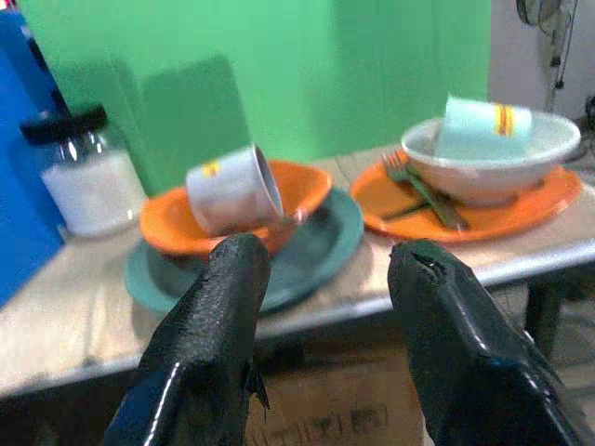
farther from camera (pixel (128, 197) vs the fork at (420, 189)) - Pixel (128, 197).
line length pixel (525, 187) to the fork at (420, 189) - 9.9 cm.
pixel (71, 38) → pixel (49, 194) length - 19.9 cm.
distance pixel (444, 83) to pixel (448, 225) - 30.4 cm.
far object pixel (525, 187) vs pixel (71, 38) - Pixel (71, 38).
